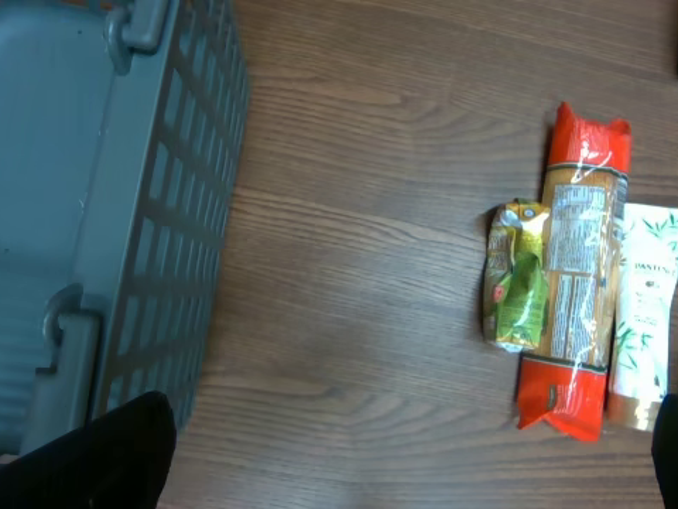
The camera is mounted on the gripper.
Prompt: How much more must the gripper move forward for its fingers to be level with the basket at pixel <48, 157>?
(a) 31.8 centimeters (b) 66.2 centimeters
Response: a

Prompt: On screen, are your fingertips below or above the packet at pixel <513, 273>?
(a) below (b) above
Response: a

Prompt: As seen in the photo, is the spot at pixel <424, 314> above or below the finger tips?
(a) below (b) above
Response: b

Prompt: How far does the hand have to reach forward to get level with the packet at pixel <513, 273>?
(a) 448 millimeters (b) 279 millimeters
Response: b

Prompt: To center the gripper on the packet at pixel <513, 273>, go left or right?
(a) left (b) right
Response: b

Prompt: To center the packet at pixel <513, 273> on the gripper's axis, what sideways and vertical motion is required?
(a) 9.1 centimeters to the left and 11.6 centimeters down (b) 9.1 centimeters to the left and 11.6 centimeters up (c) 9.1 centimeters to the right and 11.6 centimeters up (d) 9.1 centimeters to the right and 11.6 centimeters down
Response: d

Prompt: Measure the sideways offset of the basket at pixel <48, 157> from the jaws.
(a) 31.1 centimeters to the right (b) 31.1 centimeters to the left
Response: b

